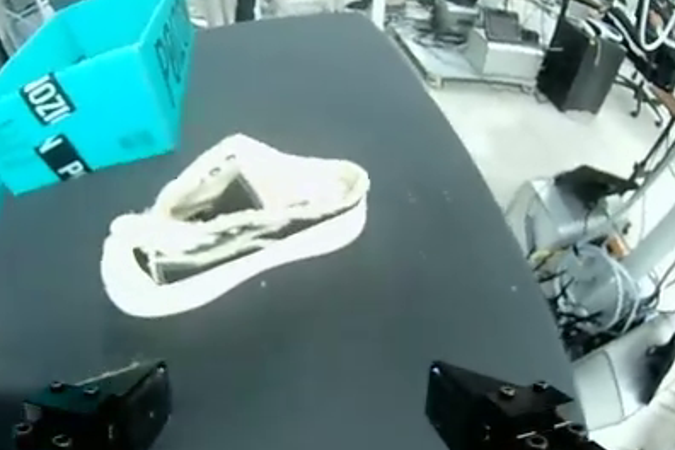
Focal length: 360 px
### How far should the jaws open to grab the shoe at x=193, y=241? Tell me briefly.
Best guess: 11.7 centimeters.

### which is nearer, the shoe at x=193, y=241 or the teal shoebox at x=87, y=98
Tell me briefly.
The shoe is nearer.

